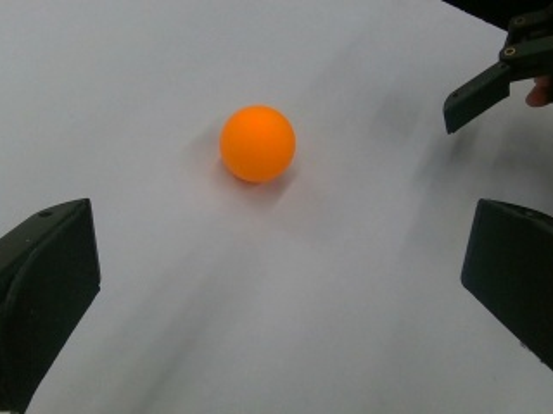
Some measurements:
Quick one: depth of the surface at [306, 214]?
8.3 inches.

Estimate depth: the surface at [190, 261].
7.0 inches.

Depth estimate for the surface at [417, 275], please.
8.2 inches.

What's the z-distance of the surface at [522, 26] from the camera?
8.8 inches.

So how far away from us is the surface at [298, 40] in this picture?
11.6 inches.

